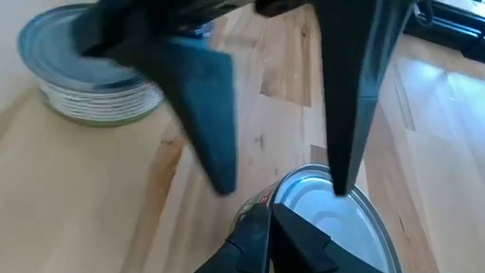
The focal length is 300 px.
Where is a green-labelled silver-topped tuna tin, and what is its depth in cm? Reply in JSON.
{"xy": [345, 217], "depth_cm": 14.4}
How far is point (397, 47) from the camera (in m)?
0.34
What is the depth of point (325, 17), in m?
0.09
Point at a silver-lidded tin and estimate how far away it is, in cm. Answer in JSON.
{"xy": [94, 90], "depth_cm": 16.9}
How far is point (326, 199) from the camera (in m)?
0.14
